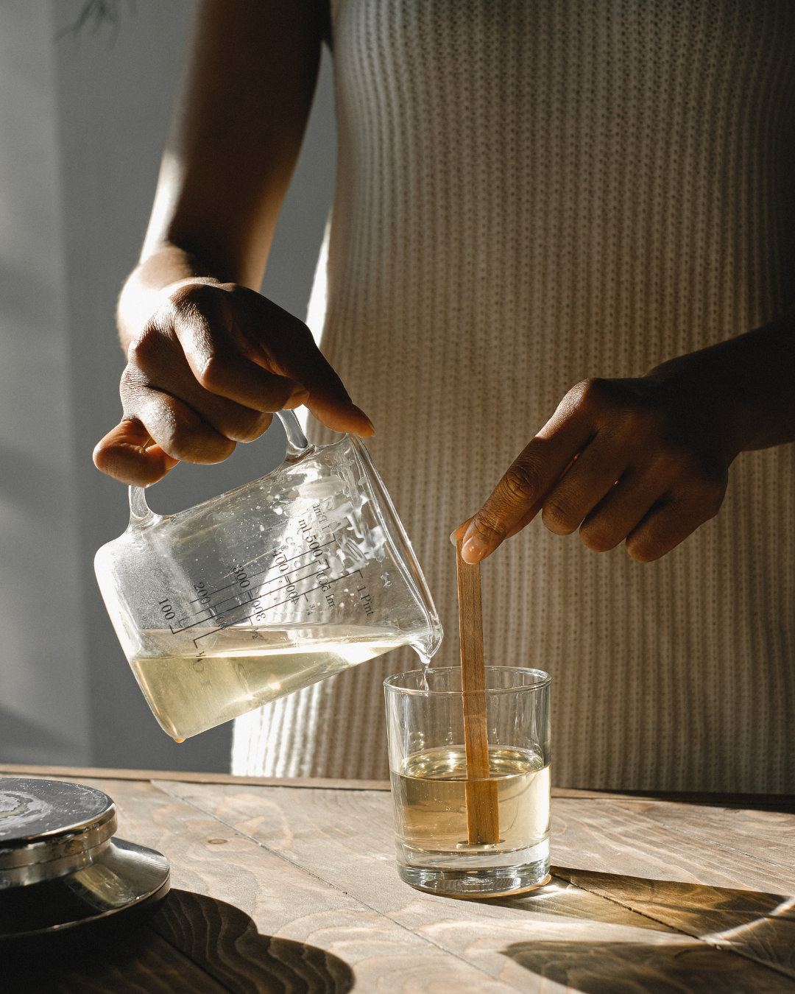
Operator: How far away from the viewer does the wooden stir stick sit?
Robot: The wooden stir stick sits about 0.580m away.
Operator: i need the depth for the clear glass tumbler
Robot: Around 0.583m.
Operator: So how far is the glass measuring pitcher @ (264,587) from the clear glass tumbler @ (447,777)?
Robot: 0.100m or so.
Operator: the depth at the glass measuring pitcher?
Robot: 0.591m or so.
